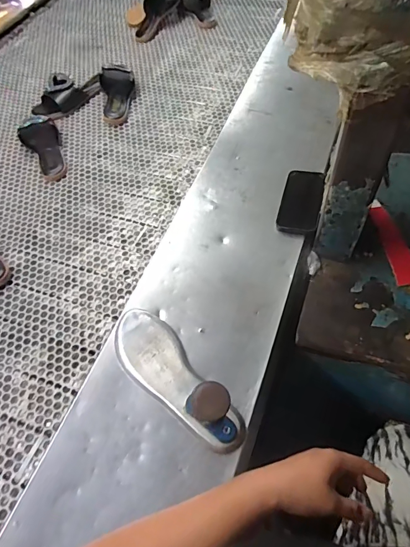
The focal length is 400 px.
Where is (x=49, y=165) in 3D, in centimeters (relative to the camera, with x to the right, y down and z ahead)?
(-34.7, -24.0, 88.8)

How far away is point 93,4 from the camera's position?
4.320 ft

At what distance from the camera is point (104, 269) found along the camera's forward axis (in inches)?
28.84

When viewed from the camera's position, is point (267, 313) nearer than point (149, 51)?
Yes

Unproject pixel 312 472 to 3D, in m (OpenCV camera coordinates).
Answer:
(0.121, 0.225, 0.450)

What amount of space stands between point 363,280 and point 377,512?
1.158ft

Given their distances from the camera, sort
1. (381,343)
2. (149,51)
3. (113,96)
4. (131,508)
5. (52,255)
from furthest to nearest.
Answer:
(149,51), (113,96), (52,255), (381,343), (131,508)

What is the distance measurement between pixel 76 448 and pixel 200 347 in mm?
217

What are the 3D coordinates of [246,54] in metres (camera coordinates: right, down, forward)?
(0.115, -0.602, 1.093)

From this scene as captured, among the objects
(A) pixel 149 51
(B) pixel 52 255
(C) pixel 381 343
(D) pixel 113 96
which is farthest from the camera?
(A) pixel 149 51

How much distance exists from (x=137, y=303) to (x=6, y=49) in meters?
1.022

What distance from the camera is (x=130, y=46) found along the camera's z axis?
1.169 m

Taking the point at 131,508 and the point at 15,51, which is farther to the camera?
the point at 15,51

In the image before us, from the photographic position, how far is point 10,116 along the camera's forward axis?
102.6cm

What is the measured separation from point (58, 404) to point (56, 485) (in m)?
0.123

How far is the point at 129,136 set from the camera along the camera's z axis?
3.071 feet

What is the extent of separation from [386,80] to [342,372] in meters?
0.448

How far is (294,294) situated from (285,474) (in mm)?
287

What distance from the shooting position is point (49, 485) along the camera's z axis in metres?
0.505

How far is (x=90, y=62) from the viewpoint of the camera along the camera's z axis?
45.05 inches

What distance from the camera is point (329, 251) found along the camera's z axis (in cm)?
68.4

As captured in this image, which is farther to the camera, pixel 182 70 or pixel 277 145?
pixel 182 70

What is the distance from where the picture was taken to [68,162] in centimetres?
89.9
